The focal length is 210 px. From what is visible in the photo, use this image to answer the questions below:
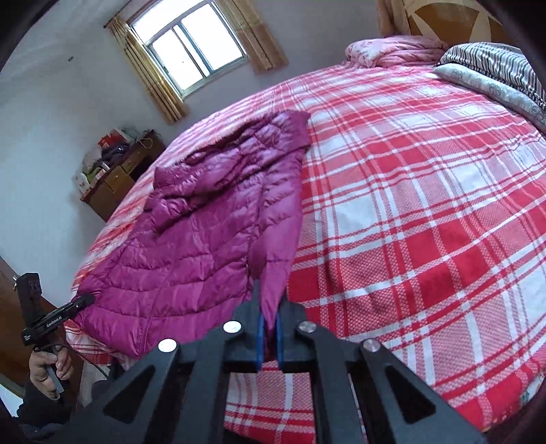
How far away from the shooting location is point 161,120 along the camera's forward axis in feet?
7.457

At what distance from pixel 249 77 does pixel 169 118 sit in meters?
1.133

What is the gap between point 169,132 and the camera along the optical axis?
2404 millimetres

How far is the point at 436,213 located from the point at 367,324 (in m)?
0.134

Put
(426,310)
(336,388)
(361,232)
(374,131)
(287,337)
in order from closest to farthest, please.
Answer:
(336,388) < (287,337) < (426,310) < (361,232) < (374,131)

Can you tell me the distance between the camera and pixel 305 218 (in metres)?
0.241

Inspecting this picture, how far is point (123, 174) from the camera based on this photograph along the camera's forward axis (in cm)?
188.3

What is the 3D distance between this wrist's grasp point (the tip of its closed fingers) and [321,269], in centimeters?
8.0

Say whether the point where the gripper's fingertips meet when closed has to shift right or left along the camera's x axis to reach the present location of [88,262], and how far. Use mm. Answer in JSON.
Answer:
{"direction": "left", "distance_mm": 702}

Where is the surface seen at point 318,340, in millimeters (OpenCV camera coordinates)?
(19, 39, 68)

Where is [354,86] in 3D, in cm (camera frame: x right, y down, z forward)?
(30.1, -50.3, 54.2)

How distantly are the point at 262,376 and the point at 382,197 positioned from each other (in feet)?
0.725

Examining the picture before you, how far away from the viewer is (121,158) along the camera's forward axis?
6.103 feet

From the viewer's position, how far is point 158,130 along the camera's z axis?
2378 mm

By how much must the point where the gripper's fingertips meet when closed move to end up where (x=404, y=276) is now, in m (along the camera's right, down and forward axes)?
(0.117, 0.001, 0.019)

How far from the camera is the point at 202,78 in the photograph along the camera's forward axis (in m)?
1.965

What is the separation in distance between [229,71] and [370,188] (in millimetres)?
2482

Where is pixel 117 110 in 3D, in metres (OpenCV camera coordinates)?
(-2.196, -1.800, 2.084)

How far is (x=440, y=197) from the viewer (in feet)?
0.551

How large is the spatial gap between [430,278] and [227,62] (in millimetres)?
2706

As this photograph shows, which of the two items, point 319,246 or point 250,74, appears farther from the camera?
point 250,74

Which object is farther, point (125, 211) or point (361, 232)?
point (125, 211)

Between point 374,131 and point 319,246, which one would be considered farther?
point 374,131

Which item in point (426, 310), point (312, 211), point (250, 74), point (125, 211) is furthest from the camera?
point (250, 74)

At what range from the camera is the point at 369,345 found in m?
0.062

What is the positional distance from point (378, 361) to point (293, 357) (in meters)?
0.031

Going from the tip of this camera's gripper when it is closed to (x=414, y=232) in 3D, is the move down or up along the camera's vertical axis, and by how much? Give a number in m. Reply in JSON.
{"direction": "up", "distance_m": 0.037}
